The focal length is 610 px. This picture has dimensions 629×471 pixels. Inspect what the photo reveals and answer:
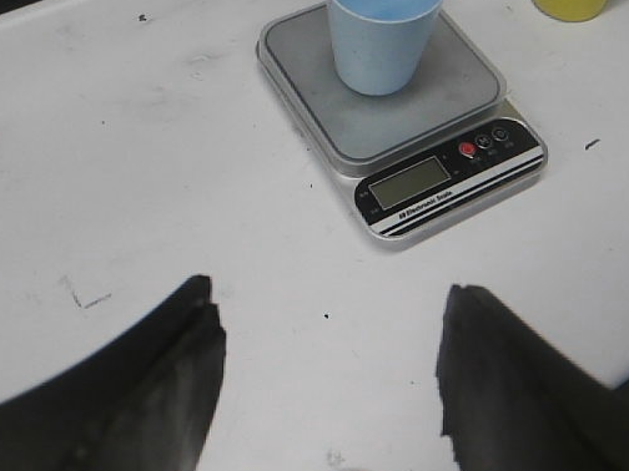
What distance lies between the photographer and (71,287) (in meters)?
0.40

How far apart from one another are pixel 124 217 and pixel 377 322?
0.18 metres

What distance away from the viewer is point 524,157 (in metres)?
0.42

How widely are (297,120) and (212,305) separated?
33.2 centimetres

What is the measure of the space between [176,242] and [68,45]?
0.20 m

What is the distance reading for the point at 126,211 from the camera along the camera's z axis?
0.42m

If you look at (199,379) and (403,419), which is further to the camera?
(403,419)

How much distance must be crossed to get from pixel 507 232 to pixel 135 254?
9.81 inches

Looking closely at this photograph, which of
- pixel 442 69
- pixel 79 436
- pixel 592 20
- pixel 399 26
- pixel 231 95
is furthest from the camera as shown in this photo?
pixel 592 20

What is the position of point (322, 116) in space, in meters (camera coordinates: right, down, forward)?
(0.005, -0.082, 0.415)

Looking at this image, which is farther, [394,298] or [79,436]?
[394,298]

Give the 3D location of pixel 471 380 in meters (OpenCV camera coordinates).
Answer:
(0.027, 0.025, 0.108)

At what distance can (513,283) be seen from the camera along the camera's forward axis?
0.40m

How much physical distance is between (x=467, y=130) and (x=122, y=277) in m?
0.25

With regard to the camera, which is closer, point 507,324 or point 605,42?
point 507,324

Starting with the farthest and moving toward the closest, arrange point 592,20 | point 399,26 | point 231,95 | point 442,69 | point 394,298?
1. point 592,20
2. point 231,95
3. point 442,69
4. point 394,298
5. point 399,26

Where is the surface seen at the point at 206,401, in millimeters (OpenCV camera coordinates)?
(-19, 30, 116)

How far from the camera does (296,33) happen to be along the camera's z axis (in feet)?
1.46

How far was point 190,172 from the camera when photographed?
0.44m

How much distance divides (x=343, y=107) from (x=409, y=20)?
9.0 cm

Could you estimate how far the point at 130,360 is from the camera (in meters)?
0.09

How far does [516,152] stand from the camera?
0.42 meters

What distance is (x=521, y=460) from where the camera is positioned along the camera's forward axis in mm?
89
